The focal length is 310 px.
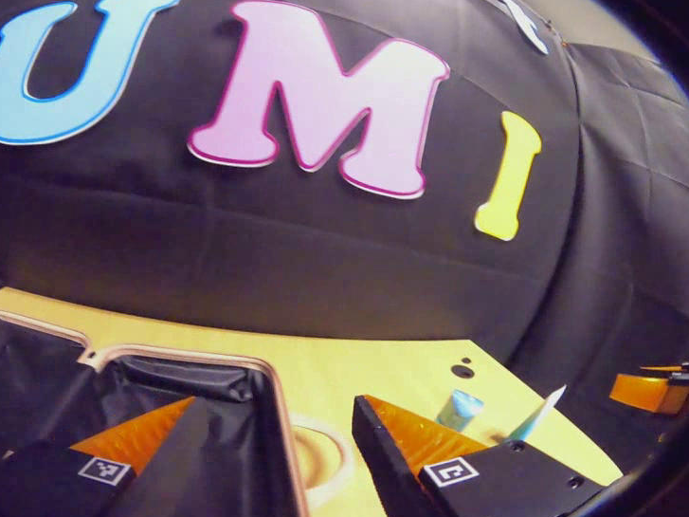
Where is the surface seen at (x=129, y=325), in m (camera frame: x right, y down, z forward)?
(-0.372, 0.137, 0.423)

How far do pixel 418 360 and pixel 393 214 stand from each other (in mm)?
334

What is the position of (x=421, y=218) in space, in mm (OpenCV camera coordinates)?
(129, -74, 491)

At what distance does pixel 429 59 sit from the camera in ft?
1.237

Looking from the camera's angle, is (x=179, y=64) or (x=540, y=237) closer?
(x=179, y=64)

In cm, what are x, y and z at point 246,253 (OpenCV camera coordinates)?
(-14.3, -0.8, 42.8)

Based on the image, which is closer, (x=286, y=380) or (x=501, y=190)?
(x=286, y=380)

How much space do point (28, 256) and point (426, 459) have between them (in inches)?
24.59

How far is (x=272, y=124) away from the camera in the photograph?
1.146ft

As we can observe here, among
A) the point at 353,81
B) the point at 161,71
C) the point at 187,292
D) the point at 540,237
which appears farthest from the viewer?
the point at 540,237

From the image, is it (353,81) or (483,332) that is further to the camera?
(483,332)

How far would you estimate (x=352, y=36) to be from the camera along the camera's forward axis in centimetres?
32.5

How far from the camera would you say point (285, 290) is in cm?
48.5

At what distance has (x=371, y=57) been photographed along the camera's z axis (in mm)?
349

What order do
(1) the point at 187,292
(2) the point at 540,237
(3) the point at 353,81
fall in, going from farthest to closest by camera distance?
(2) the point at 540,237 > (1) the point at 187,292 > (3) the point at 353,81

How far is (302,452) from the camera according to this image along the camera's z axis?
0.290 meters

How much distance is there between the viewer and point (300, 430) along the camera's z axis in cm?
32.5

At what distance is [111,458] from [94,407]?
0.266 metres

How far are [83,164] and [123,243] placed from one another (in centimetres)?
15.0

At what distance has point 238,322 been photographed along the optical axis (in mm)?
502

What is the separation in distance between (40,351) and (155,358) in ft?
0.563

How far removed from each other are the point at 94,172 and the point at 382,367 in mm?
591

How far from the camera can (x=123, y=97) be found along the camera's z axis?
10.07 inches
